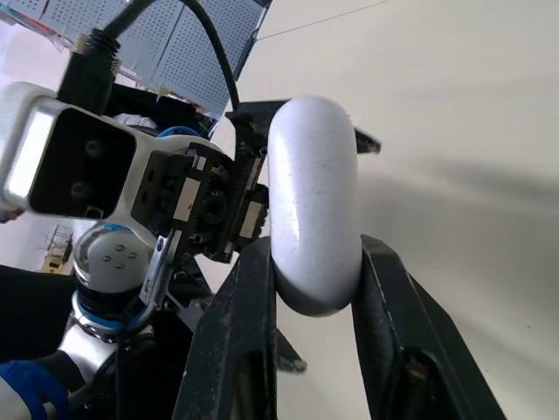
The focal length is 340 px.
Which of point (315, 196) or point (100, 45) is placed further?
point (100, 45)

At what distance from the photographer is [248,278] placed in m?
0.071

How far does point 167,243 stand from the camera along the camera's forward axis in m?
0.158

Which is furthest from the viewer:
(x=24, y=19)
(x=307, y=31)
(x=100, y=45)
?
(x=24, y=19)

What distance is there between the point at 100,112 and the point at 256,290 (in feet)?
0.374

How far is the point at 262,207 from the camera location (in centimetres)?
18.1

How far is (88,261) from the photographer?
0.838ft

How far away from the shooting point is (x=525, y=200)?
0.184 meters

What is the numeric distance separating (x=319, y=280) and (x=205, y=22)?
0.186 meters

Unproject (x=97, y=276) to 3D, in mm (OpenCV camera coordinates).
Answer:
(-140, 49, 263)

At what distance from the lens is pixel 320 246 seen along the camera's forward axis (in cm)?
7.2

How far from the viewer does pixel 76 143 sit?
0.126 meters

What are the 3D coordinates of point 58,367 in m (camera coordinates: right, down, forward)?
(-0.184, 0.128, 0.284)

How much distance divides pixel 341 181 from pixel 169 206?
0.334 ft

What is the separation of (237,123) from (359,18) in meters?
0.305

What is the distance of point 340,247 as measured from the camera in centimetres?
7.3

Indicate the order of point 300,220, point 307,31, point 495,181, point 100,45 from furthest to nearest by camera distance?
point 307,31 → point 495,181 → point 100,45 → point 300,220

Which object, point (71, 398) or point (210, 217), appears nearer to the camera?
point (210, 217)

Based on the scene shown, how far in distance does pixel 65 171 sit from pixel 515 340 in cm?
21.3

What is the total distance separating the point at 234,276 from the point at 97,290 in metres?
0.243

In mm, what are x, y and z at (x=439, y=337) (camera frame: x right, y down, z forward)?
(29, 22, 61)

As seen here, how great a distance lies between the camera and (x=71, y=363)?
0.950 ft
